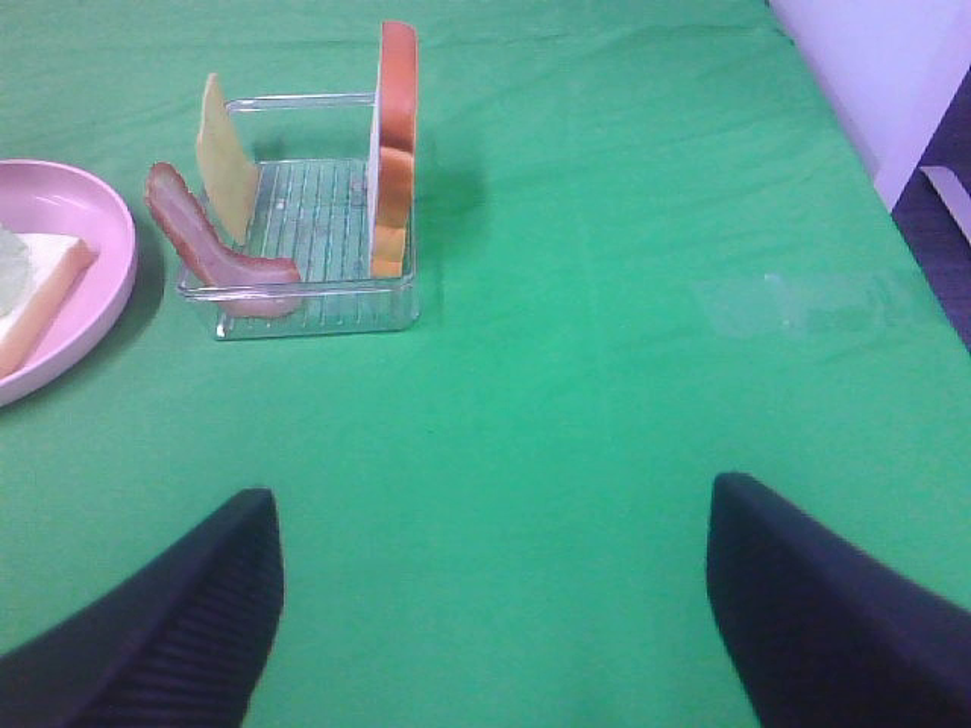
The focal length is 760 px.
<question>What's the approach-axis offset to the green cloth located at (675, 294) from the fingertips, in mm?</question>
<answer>Approximately 359 millimetres.</answer>
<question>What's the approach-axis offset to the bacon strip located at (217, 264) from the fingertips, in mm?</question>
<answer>Approximately 343 millimetres.</answer>
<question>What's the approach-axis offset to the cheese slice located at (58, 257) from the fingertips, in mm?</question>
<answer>Approximately 366 millimetres.</answer>
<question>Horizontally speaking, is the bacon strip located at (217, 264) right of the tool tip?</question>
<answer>no</answer>
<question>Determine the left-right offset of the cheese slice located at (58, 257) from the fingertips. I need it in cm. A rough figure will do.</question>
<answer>Probably 26 centimetres to the left.</answer>
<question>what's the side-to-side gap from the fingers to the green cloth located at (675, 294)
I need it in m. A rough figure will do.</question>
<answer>Approximately 0.13 metres to the right.</answer>
